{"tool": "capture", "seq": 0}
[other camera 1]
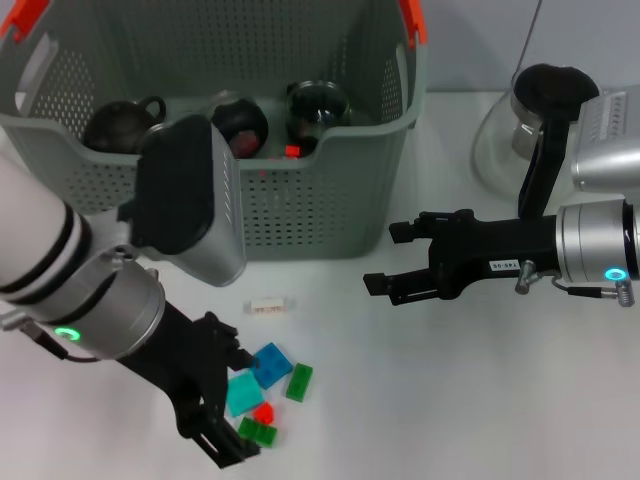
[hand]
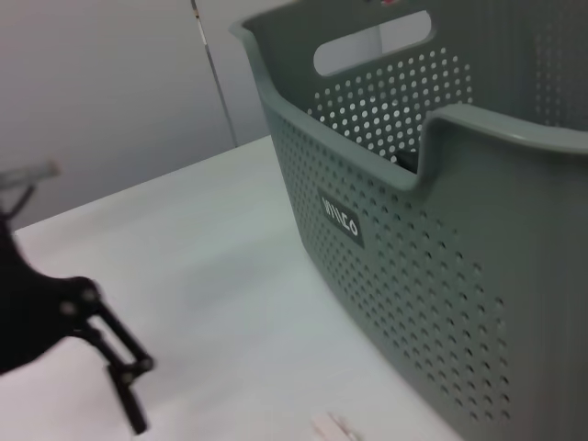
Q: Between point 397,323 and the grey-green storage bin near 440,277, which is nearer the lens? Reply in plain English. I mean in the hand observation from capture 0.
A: The grey-green storage bin near 440,277 is the nearer one.
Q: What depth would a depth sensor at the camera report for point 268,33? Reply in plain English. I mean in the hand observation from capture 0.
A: 422 millimetres, roughly.
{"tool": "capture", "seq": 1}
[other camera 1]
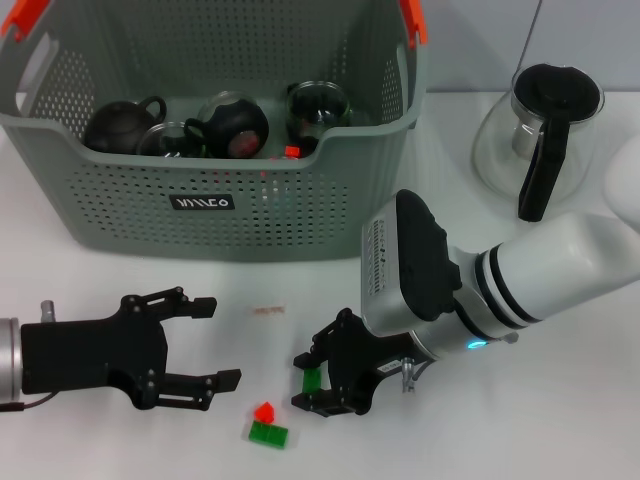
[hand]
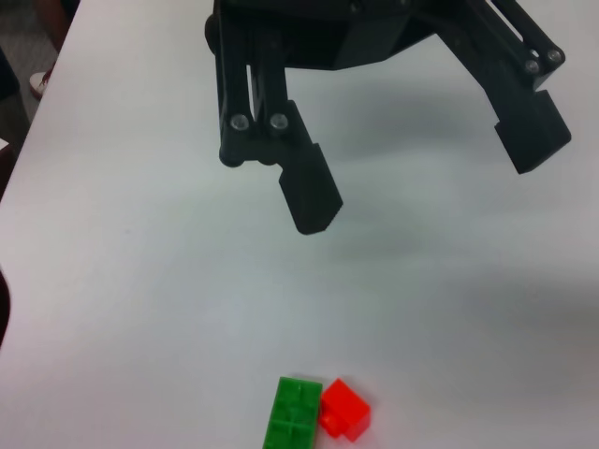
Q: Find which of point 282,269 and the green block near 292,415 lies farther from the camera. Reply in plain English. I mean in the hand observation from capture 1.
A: Point 282,269 is more distant.
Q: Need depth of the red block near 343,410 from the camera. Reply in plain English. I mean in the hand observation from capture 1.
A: Maybe 199 millimetres.
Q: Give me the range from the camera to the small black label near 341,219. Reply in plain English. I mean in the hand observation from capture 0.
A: Roughly 317 millimetres from the viewpoint.
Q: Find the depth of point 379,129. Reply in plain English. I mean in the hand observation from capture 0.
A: Somewhere near 501 millimetres.
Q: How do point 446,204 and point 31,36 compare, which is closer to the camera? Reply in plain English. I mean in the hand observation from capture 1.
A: Point 446,204 is the nearer one.
